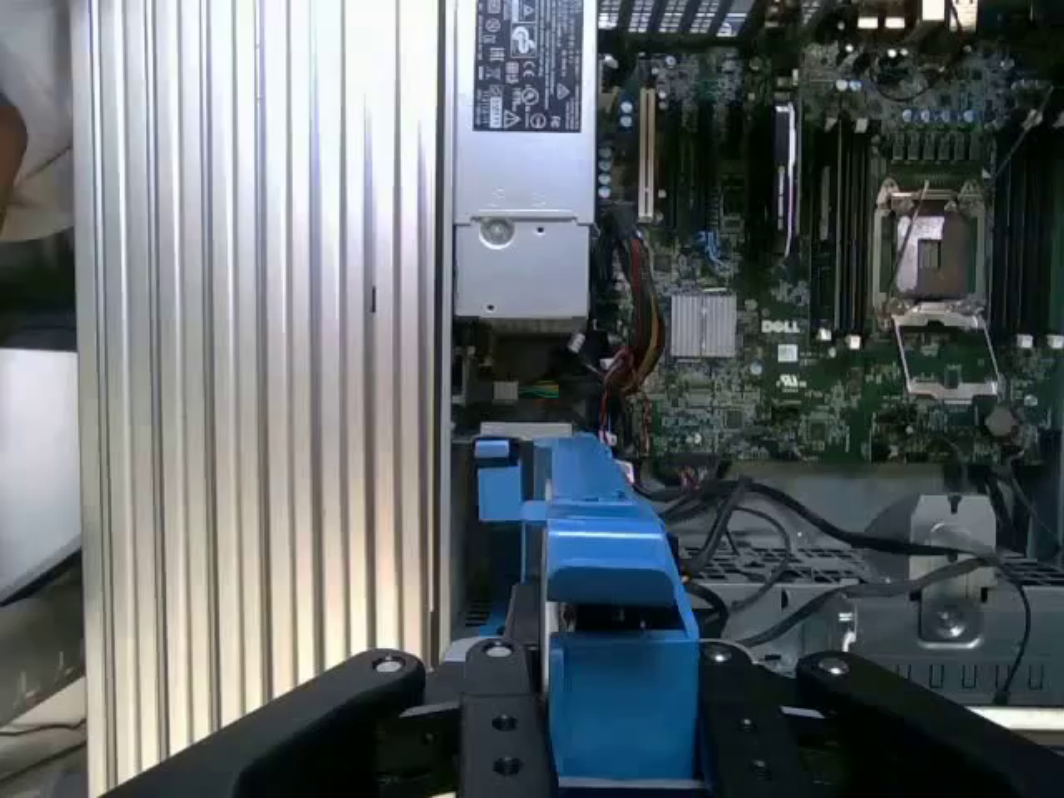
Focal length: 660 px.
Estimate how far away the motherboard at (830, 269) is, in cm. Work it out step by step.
True size ≈ 28.0 cm
Edge pixels: (829, 41), (832, 460)
Size in pixels = √((832 − 829)² + (460 − 41)²) = 419 px
Depth = focal length × true size / size in pixels = 660 × 28.0 / 419 = 44.1 cm
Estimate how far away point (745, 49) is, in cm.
43.5
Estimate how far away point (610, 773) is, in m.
0.092
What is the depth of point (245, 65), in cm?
46.6
